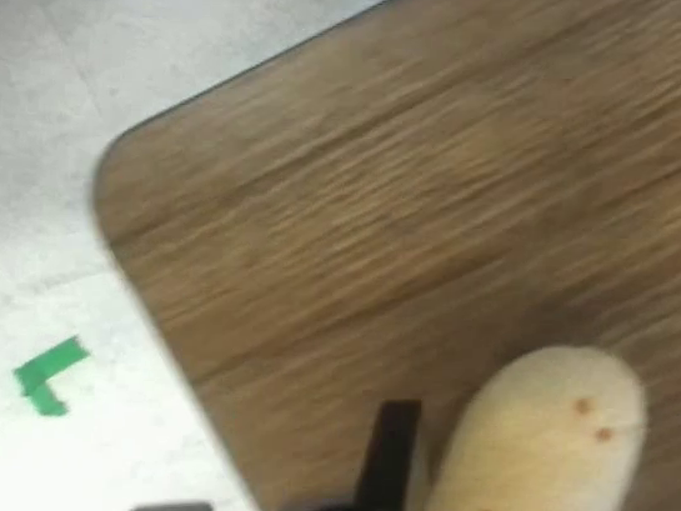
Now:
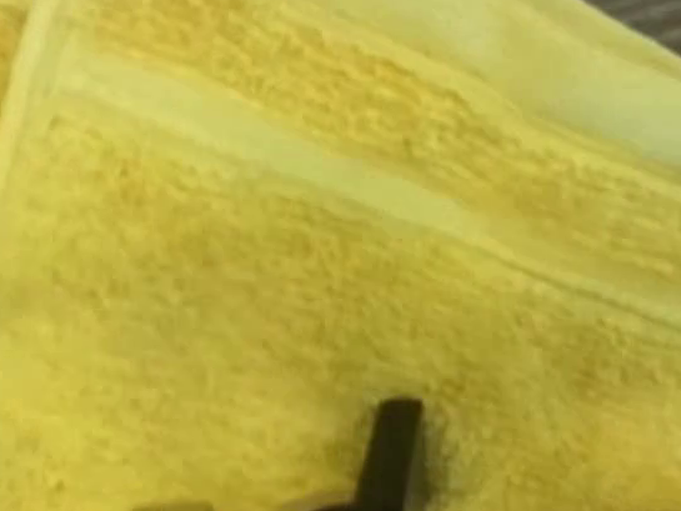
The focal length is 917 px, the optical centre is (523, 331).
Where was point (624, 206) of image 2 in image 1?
out of view
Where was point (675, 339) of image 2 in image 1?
out of view
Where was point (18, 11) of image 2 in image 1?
out of view
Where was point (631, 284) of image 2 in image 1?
out of view
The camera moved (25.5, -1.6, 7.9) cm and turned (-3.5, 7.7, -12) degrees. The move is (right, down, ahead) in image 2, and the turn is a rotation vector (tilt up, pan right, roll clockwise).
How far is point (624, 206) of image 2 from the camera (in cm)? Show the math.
In image 1: out of view, so can't triangulate
Depth ≈ 16.2 cm
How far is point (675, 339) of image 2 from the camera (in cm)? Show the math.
In image 1: out of view, so can't triangulate
Depth ≈ 16.6 cm
